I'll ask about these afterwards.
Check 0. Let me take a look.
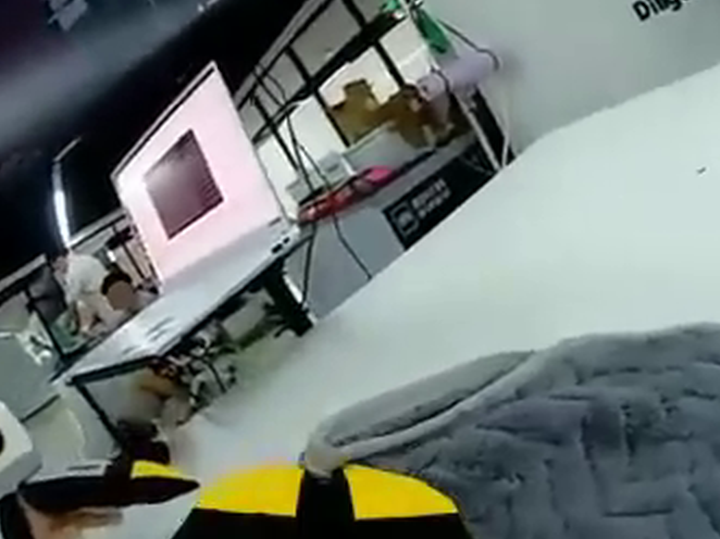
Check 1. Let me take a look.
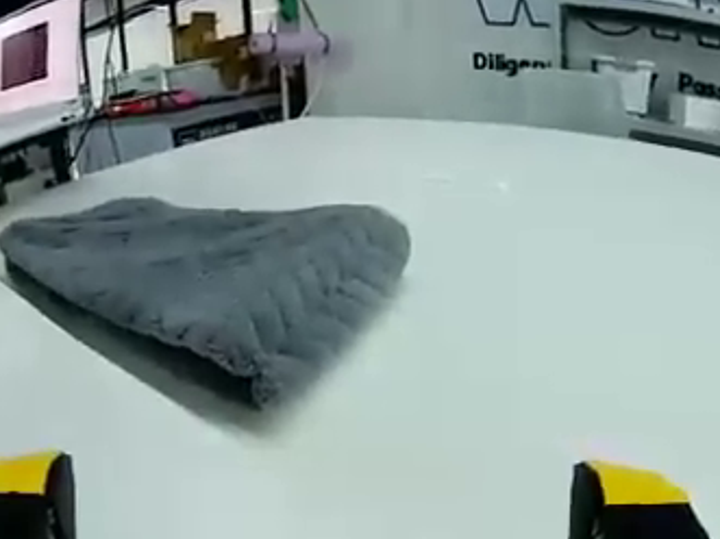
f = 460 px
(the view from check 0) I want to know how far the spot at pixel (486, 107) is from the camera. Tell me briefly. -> 265.4 cm or so.
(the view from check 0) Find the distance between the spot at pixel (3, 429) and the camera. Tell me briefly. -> It's roughly 23.1 cm from the lens.
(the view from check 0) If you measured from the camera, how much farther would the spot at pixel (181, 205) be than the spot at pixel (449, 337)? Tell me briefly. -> The spot at pixel (181, 205) is farther by 25.0 cm.
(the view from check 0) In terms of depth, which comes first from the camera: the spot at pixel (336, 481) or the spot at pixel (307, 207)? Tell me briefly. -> The spot at pixel (336, 481), by the look of it.
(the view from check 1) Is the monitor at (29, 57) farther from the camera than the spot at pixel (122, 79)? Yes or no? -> No.
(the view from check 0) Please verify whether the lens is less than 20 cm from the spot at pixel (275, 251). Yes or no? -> No.
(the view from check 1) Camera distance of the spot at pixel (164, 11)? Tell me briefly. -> About 395.1 cm.
